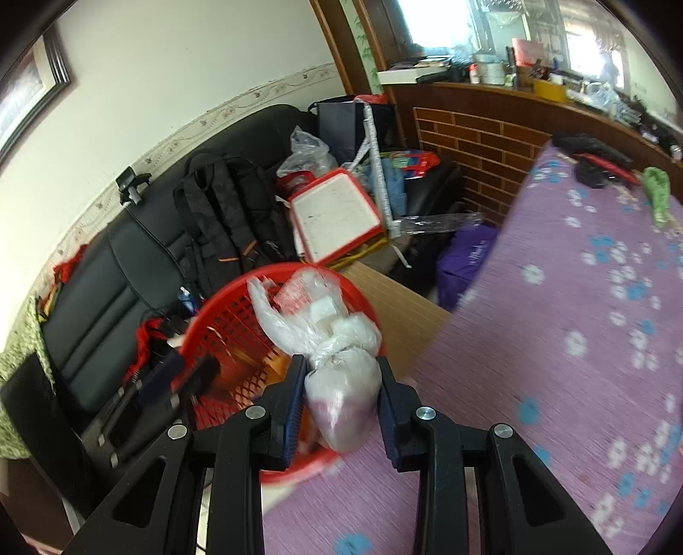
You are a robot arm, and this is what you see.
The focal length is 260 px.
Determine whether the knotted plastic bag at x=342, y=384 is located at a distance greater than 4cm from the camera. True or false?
True.
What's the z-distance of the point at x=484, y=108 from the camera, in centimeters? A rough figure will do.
~57cm.
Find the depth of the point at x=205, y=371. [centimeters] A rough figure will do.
~16cm.
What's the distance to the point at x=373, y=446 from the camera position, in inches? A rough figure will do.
~7in.
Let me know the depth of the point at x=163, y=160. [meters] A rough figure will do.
~0.85m.
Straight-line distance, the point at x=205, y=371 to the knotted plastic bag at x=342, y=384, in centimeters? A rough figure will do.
~12cm.
